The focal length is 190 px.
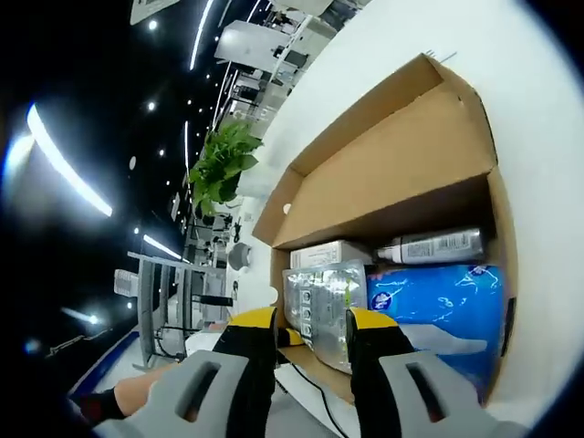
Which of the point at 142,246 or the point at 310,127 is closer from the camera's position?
the point at 310,127

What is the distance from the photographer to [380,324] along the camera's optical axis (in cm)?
8.3

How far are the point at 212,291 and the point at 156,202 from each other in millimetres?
3253

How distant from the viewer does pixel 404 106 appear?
7.01 inches

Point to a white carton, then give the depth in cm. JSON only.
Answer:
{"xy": [319, 253], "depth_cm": 22.6}

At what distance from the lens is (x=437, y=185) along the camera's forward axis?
91mm

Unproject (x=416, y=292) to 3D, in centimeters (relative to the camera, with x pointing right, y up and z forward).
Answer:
(8.4, -5.3, 12.3)

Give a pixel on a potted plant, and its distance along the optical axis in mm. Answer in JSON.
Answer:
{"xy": [219, 164], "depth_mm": 582}

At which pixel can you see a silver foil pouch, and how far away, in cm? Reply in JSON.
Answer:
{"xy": [324, 297], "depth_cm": 19.9}

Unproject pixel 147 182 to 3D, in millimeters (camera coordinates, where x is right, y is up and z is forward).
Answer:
(-3420, 876, 3006)

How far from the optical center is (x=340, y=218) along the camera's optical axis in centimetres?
17.0

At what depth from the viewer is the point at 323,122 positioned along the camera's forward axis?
1.447 feet

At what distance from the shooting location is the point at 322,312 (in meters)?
0.197

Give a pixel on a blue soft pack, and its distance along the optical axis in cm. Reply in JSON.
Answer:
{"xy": [438, 297], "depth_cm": 10.4}

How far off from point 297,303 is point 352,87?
442 millimetres

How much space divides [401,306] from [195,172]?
0.687 m

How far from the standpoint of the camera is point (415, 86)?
0.150 meters

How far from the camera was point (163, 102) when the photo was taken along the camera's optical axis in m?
2.553

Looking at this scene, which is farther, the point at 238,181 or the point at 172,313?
the point at 172,313

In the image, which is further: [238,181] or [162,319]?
[162,319]

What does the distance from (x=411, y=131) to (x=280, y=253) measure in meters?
0.247

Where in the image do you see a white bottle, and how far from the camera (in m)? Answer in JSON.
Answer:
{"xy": [437, 245], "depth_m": 0.133}
